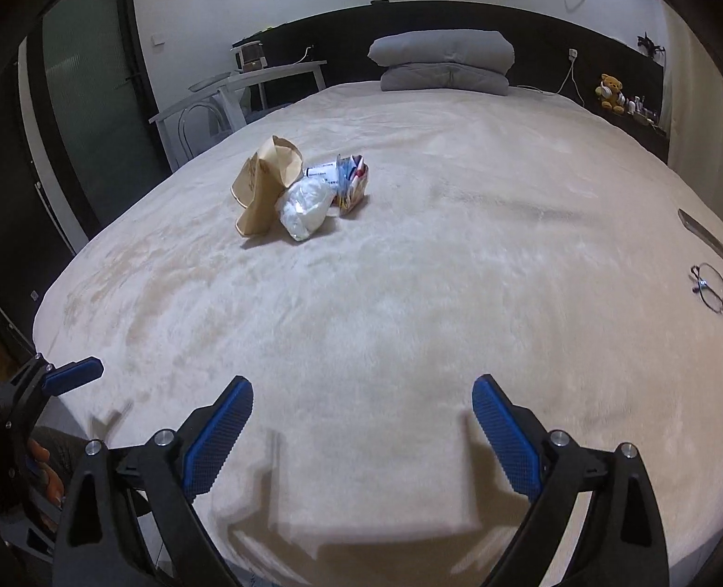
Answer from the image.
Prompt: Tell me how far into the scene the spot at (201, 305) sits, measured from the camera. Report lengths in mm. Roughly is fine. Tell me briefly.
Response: 205 mm.

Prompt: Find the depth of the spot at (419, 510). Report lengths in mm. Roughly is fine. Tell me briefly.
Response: It's 105 mm away.

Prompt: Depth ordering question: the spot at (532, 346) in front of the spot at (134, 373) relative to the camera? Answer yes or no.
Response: Yes.

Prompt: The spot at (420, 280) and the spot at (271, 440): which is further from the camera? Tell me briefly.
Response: That's the spot at (420, 280).

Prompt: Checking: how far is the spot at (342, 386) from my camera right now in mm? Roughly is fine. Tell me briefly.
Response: Looks like 147 mm.

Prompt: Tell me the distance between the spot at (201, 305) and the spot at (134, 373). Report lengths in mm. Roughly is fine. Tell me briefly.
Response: My estimate is 90 mm.

